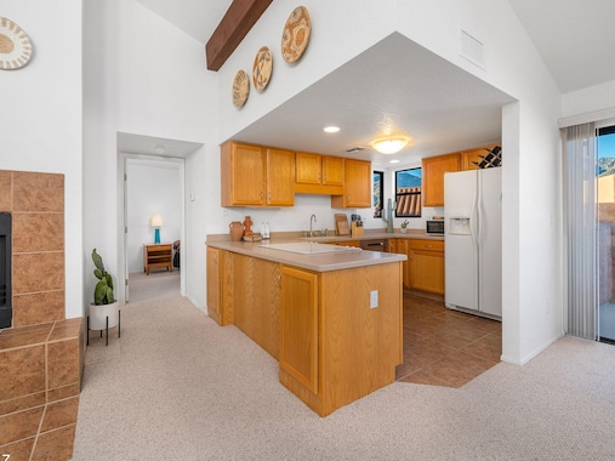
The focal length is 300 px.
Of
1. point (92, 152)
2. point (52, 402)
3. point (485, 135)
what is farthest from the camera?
point (485, 135)

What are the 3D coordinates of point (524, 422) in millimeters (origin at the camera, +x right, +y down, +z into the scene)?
(1209, 1075, 1751)

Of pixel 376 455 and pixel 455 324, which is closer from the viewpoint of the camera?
pixel 376 455

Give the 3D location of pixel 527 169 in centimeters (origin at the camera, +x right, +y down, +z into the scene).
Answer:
(179, -51, 251)

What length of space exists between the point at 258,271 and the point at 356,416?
133 cm

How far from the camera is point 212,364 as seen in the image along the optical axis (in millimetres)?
2348

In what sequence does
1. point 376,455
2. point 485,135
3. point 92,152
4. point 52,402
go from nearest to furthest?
point 376,455 → point 52,402 → point 92,152 → point 485,135

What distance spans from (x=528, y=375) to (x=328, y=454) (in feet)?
5.61

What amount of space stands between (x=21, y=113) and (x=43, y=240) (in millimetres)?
930

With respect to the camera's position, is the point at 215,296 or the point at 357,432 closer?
the point at 357,432

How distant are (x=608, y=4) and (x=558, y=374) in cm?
265

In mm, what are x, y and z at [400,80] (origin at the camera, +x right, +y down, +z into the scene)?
(628, -1024, 2033)

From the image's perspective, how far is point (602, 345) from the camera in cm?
280

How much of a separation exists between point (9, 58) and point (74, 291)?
1.73 meters

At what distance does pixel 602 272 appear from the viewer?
3.21 m

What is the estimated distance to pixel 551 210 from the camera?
286 centimetres

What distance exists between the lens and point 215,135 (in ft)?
11.8

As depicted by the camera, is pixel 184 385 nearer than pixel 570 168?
Yes

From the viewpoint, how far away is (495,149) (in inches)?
145

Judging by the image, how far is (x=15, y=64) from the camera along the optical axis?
1.97m

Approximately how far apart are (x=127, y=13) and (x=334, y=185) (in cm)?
316

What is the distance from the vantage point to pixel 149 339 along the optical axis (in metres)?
2.82

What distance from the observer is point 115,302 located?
2730 millimetres
